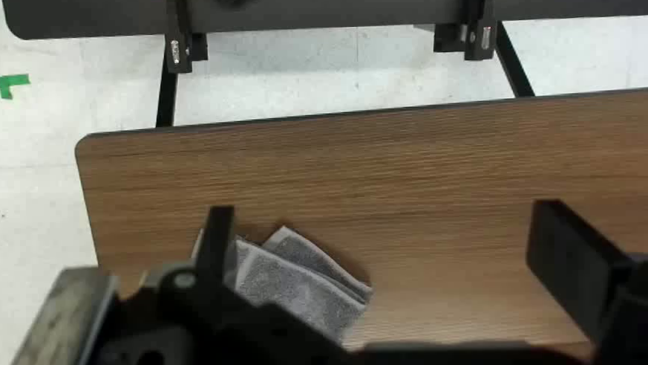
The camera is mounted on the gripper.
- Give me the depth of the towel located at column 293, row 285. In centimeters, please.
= 58.8
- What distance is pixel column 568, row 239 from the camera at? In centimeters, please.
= 14.3
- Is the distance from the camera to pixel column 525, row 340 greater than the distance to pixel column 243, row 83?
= no
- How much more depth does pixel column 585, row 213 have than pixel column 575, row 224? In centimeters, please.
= 44.0
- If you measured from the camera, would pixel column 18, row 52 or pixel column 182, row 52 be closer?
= pixel column 182, row 52
